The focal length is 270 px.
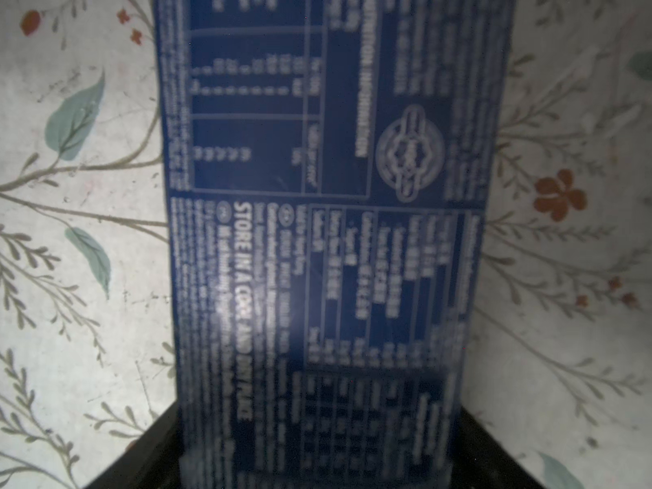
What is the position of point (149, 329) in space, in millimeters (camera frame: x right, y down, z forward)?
(-66, 30, 101)

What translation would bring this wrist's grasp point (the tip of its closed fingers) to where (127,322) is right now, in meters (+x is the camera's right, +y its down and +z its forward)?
(-0.073, -0.022, 0.005)

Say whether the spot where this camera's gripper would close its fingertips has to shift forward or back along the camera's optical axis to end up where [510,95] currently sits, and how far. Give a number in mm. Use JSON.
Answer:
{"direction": "back", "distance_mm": 17}

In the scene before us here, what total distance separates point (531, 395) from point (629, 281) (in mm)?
44

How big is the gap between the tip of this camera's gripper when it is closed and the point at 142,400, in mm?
72

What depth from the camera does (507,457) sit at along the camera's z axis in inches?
2.52

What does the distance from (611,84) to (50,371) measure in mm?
211

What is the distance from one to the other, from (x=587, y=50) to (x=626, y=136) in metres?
0.03

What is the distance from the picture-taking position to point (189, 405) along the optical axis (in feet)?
0.21

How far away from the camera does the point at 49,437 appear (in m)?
0.11

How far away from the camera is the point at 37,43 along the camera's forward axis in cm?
8.5

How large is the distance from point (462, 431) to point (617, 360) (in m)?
0.06

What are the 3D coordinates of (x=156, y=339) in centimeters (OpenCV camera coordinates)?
(-6.4, 3.3, 10.2)

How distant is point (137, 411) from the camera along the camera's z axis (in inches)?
4.26

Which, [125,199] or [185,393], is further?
[125,199]

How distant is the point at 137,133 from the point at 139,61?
2.0 cm

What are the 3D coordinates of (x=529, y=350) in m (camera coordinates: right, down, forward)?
(0.066, 0.032, 0.092)

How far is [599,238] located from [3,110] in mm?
197

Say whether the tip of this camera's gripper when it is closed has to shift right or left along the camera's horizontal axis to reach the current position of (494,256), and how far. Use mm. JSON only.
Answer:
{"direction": "right", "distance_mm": 54}

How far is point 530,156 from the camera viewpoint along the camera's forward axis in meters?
0.08

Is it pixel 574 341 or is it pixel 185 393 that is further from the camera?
pixel 574 341

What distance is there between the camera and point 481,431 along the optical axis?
71 millimetres

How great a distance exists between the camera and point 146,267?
97 millimetres

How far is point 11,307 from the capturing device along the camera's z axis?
10.4 centimetres
